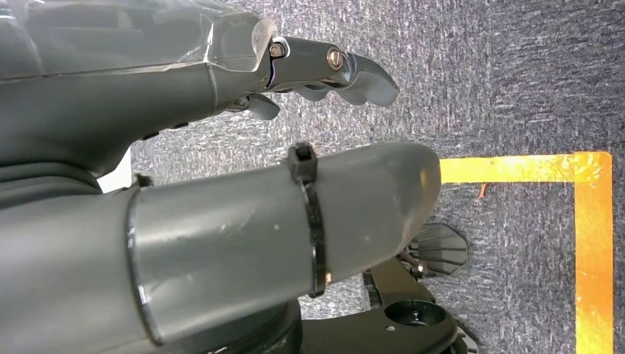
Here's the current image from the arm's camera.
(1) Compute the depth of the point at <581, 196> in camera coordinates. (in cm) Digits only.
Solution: 49.7
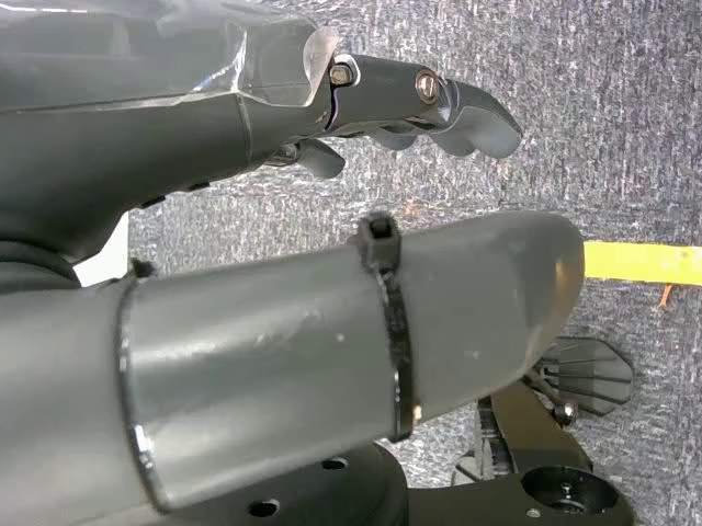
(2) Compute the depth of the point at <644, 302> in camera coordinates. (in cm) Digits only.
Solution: 53.3
